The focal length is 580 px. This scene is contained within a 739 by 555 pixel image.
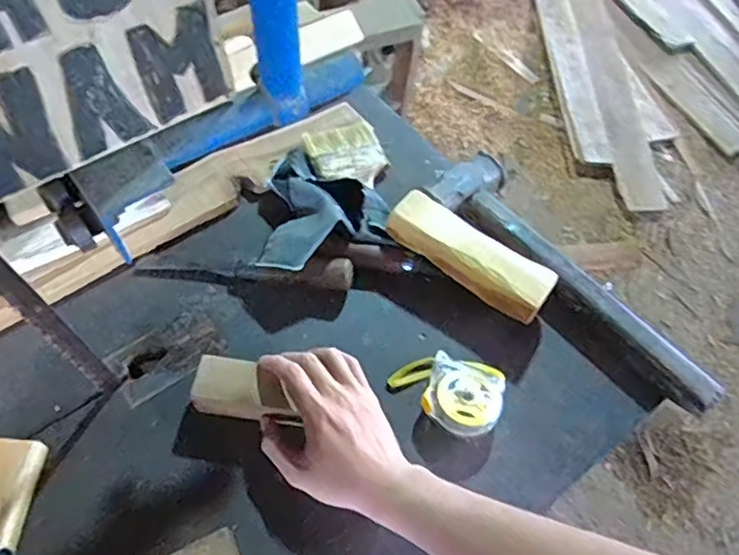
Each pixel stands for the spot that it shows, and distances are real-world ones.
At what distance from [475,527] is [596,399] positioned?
0.23 m

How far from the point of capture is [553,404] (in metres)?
0.56

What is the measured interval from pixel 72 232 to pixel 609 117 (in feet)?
6.03

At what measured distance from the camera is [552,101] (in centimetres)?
194.7

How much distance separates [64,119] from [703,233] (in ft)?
5.85

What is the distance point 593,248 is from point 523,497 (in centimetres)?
126.7

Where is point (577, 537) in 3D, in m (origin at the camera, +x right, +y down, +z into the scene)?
(0.137, 0.171, 0.385)

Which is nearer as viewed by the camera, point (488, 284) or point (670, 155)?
point (488, 284)

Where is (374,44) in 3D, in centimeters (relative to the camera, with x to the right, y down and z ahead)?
(1.3, -60.7, 152.4)

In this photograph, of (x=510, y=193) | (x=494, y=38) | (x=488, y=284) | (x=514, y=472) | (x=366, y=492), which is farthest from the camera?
(x=494, y=38)

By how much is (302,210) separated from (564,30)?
1870 mm

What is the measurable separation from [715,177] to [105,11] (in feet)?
6.40

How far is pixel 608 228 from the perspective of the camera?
168.2cm

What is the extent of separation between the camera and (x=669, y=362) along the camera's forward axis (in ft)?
1.80

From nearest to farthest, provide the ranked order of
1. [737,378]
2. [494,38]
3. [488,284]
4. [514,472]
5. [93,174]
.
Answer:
[93,174], [514,472], [488,284], [737,378], [494,38]

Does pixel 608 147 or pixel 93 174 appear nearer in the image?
pixel 93 174

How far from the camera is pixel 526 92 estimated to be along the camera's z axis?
1973 millimetres

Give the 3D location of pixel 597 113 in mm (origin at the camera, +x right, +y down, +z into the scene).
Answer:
(735, -529, 1883)

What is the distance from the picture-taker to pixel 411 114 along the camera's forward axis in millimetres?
1883

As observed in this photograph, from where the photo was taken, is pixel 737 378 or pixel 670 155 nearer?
pixel 737 378

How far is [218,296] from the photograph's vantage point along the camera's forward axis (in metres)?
0.60

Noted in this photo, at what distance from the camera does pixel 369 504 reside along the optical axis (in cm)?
45.6

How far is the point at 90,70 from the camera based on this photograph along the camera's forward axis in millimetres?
339
